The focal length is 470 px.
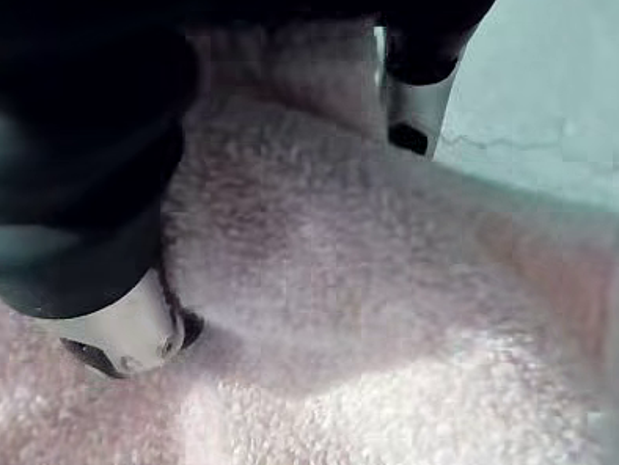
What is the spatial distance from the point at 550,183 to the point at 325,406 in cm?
16.7

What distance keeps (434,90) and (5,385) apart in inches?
4.12

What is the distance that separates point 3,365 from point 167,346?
0.036 m

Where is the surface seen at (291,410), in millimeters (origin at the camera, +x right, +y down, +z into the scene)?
(-4, 37, 98)

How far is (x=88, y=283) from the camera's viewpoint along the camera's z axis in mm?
70

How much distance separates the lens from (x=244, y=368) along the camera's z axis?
0.318ft

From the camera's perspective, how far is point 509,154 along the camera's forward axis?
0.685ft

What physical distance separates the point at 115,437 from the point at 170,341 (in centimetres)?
3.2

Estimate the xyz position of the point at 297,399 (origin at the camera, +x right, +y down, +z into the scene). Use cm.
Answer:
(-0.2, 3.5, 9.8)

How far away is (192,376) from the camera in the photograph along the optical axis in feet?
0.319

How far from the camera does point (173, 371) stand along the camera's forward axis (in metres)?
0.097

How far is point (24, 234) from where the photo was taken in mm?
58

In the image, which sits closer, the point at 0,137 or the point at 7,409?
the point at 0,137

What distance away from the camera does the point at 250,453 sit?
0.320 feet

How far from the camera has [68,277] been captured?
0.220ft

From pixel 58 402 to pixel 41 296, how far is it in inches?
1.40

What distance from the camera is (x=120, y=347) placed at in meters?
0.075

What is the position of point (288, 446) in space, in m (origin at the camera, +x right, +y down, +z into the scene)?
(-0.004, 0.045, 0.098)

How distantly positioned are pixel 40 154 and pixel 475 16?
0.078 metres

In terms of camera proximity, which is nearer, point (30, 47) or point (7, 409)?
point (30, 47)
